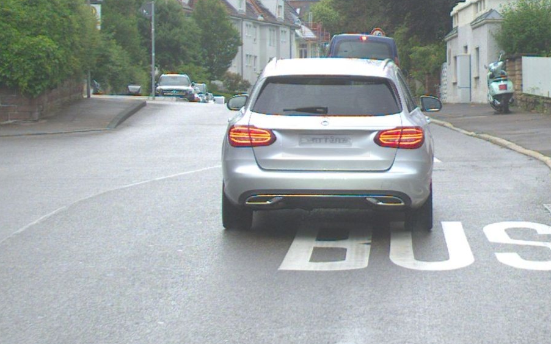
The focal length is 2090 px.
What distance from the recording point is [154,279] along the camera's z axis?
14.3 m

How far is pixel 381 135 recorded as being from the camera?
16.4 metres

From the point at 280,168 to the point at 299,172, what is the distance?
15 centimetres

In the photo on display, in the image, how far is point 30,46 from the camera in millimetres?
39896

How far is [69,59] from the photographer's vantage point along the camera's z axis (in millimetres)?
39971

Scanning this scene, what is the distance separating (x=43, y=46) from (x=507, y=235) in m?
23.6

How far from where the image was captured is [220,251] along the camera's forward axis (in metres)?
15.8

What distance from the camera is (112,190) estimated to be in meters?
22.0

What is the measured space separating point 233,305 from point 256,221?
176 inches

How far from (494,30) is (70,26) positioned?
21.1 m

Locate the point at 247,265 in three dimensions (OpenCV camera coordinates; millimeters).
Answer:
(-204, 666, 15065)

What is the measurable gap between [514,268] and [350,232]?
6.57 feet

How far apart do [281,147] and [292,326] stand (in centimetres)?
477

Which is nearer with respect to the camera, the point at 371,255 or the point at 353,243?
the point at 371,255

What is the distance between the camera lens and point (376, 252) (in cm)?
1599

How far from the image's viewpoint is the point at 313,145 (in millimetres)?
16360

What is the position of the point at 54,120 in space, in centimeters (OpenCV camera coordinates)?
(-416, -97, 3978)

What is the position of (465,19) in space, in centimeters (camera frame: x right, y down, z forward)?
(630, -503, 6897)

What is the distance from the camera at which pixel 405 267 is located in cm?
1580
